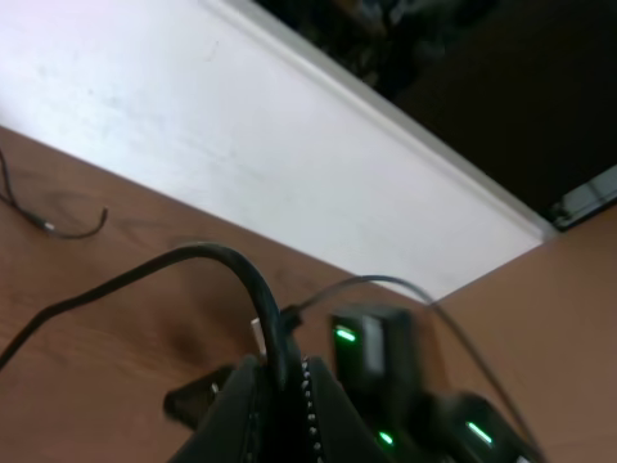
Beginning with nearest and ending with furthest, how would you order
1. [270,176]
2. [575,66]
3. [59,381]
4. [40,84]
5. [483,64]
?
[59,381] < [40,84] < [270,176] < [575,66] < [483,64]

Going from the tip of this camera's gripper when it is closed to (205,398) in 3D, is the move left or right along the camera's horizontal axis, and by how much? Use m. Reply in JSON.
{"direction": "left", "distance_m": 0.083}

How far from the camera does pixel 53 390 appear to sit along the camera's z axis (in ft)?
1.64

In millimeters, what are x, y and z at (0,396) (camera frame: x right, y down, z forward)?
(-358, 192, 459)

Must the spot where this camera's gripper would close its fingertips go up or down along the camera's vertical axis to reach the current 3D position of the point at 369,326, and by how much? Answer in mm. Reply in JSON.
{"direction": "down", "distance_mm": 40}

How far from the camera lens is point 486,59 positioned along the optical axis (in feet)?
3.61

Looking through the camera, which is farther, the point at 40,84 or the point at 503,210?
the point at 503,210

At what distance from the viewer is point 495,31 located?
3.584ft

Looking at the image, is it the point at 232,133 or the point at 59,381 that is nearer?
the point at 59,381

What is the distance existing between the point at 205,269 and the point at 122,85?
0.34 meters

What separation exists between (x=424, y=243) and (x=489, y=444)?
0.73m

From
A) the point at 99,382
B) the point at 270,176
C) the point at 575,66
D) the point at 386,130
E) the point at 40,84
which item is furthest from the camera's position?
the point at 575,66

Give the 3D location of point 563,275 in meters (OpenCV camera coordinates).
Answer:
(0.574, 0.100, 0.972)

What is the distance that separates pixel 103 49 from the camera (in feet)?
1.84

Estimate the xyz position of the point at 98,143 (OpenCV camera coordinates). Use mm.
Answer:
(-355, -148, 682)

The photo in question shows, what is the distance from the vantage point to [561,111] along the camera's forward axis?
1.01m

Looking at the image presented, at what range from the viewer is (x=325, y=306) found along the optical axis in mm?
934

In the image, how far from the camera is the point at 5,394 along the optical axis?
18.23 inches

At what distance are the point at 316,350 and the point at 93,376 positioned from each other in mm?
433

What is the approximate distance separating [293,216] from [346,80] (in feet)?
1.01

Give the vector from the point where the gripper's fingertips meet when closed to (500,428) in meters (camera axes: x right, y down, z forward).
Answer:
(0.149, 0.113, 0.221)

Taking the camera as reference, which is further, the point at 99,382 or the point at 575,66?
the point at 575,66

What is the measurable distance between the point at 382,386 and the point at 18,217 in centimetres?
56.0

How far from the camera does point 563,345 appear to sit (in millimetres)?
923

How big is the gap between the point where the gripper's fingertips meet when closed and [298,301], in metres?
0.80

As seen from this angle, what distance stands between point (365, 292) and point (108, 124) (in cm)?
70.4

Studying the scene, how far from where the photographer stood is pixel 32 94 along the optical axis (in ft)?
1.97
